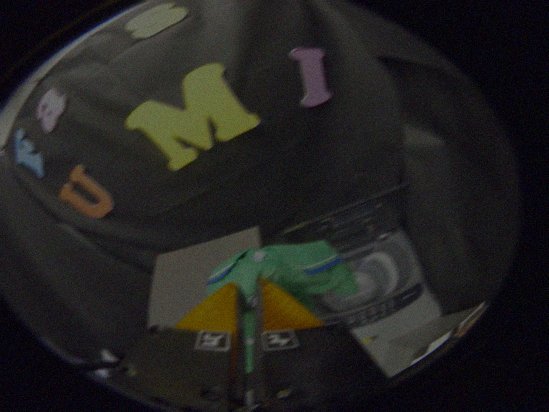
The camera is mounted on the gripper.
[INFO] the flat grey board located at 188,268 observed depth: 42.5 centimeters
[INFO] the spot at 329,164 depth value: 79.8 centimeters
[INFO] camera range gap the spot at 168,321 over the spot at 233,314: 23.2 centimeters
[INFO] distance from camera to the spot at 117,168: 49.6 centimeters
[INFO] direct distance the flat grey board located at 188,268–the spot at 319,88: 78.2 centimeters
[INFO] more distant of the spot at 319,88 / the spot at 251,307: The spot at 319,88
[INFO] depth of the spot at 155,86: 33.8 centimeters
